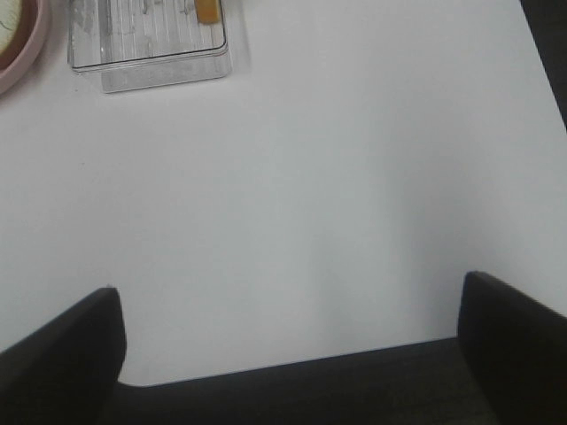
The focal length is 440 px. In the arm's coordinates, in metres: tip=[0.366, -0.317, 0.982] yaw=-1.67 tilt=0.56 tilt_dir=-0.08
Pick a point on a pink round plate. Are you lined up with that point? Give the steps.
Pink round plate: pixel (22, 62)
Spot straight below the gripper: (280, 294)
Gap right in the picture ≈ -0.229 m
Gap up in the picture ≈ 0.202 m
Picture right, in the arm's axes = (cos(yaw), sin(yaw)) = (cos(-1.67), sin(-1.67)) = (-0.099, -0.995)
Picture up, in the arm's axes = (-sin(yaw), cos(yaw)) = (0.995, -0.099)
Move = gap right × picture right + gap up × picture up = -0.229 × (-0.099, -0.995) + 0.202 × (0.995, -0.099) = (0.224, 0.208) m
New position = tip + move = (0.366, -0.317) + (0.224, 0.208) = (0.590, -0.109) m
Distance to move = √(0.224² + 0.208²) = 0.306 m
Lined up (within 0.02 m)? 0.306 ≥ 0.02, so no
